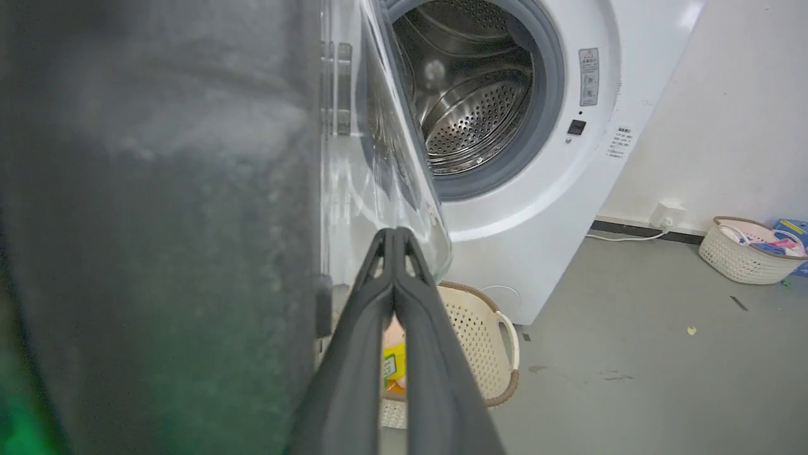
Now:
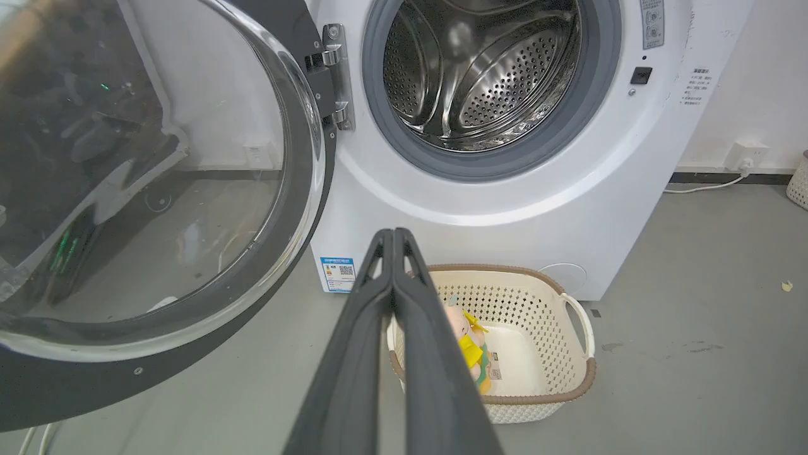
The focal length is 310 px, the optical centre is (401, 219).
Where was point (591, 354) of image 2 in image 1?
[515, 366]
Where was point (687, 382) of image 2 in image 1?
[599, 406]
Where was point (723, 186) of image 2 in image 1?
[646, 239]
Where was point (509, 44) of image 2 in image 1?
[475, 86]
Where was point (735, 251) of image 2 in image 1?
[651, 296]
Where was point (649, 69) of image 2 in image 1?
[583, 123]
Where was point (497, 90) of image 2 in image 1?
[461, 125]
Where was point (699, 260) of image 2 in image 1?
[620, 300]
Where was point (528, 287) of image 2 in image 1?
[467, 304]
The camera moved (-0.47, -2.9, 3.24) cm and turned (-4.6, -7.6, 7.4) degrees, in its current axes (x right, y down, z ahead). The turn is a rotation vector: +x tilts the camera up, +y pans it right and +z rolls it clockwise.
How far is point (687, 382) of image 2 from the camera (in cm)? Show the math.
In image 1: (599, 406)
Lens distortion: too large to triangulate
Estimated depth ≈ 54.2 cm
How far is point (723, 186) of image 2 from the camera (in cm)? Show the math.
In image 1: (646, 239)
Lens distortion: too large to triangulate
Estimated depth ≈ 102.2 cm
